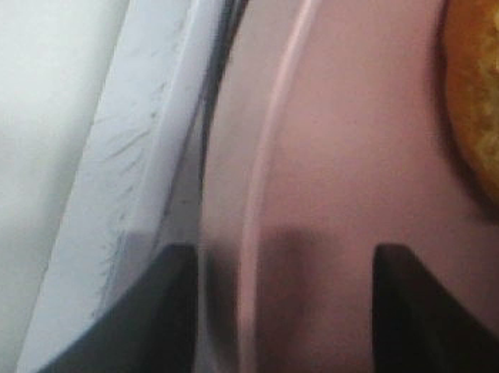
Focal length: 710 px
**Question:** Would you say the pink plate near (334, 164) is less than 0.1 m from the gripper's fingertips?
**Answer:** yes

